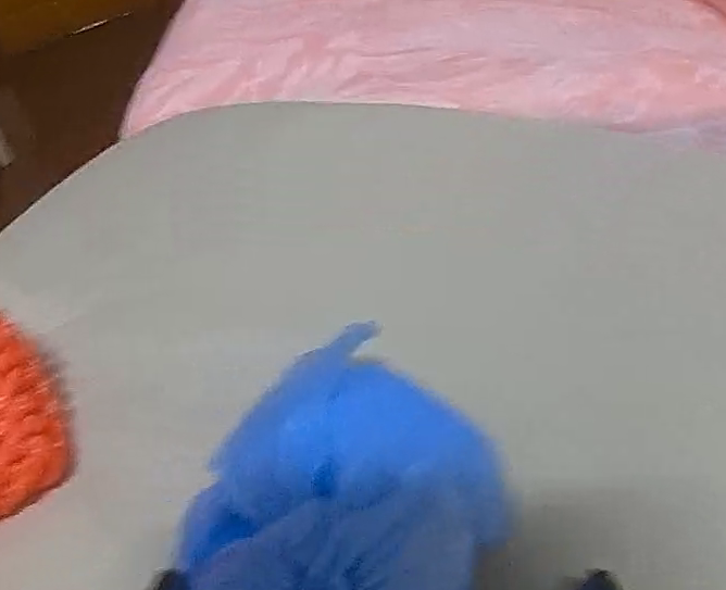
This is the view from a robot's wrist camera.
Prompt: What's the distance between pixel (484, 289) and pixel (529, 270) (millimeters)? Number only.
Response: 16

Prompt: What's the distance between pixel (348, 222) and pixel (372, 450) (millimeters)? Number only.
Response: 128

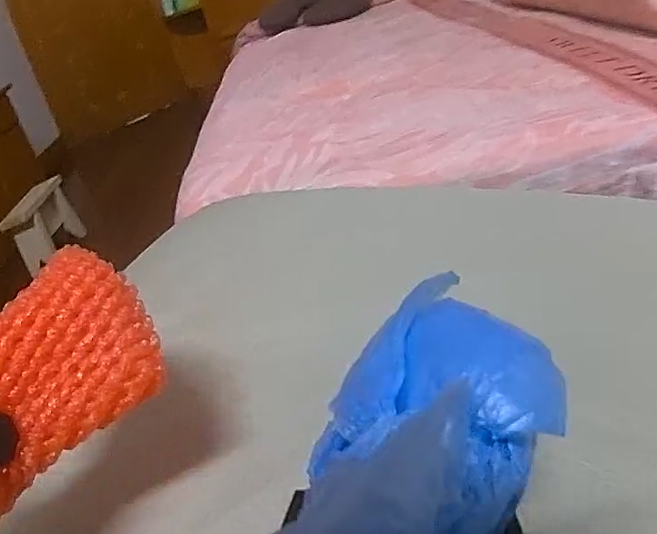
Prompt: What's the distance between pixel (0, 529) and pixel (112, 218) (millimeters)? Number only.
Response: 2066

Prompt: What's the distance between pixel (532, 261) and pixel (533, 37) (millimeters)? Number only.
Response: 790

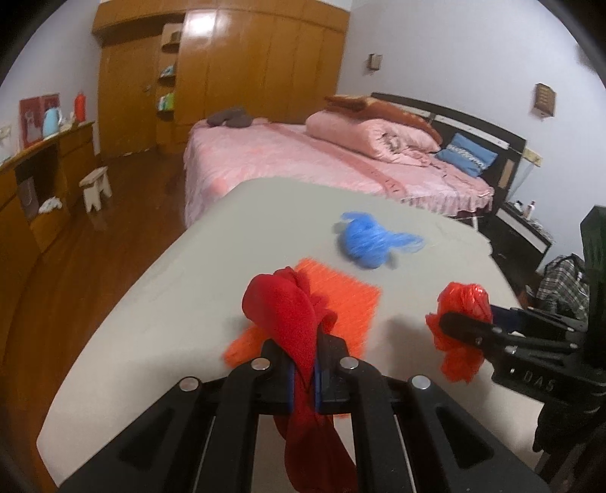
Prompt: What's the distance between pixel (253, 190) and pixel (238, 384) (millimeters)? Number only.
Response: 393

Prompt: What's the distance between pixel (146, 184) and pixel (479, 176) (millimeters)? Number only.
Response: 2823

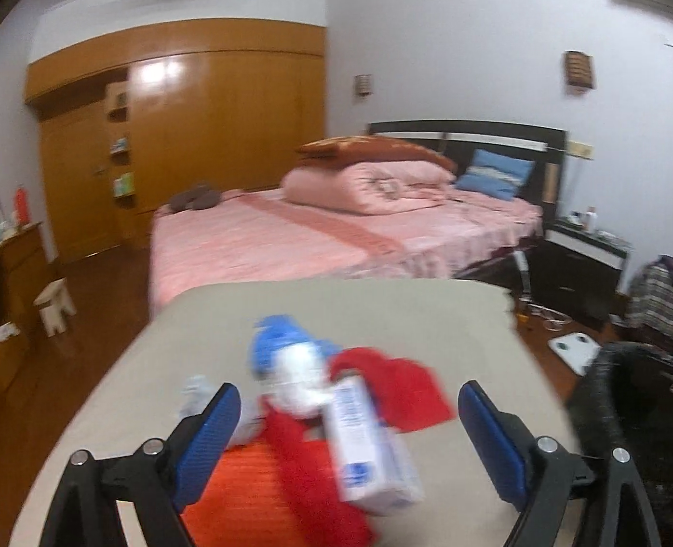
Prompt: What's the distance between pixel (419, 137) and pixel (384, 82) (millimeters)? Number only.
Response: 783

Prompt: What's the distance between pixel (284, 88) and pixel (314, 112) (millimeters)? Number only.
Response: 491

